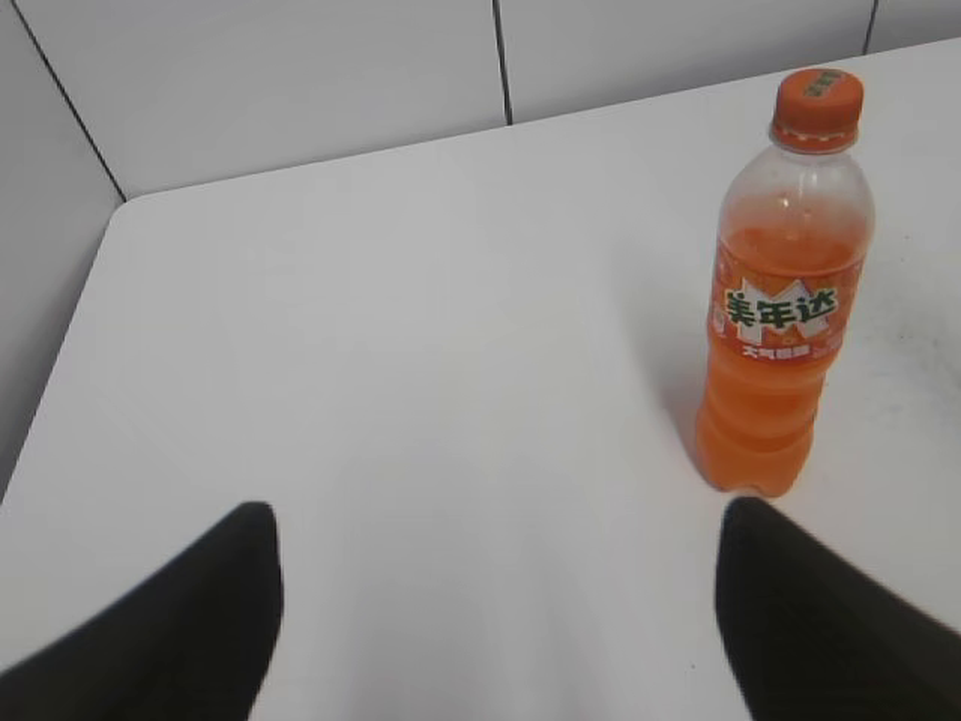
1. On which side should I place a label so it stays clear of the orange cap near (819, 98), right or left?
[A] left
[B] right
[A]
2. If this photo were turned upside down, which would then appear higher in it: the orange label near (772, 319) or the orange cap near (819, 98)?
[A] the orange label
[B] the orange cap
[A]
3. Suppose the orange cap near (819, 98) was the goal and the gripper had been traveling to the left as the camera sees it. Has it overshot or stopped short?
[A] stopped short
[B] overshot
[B]
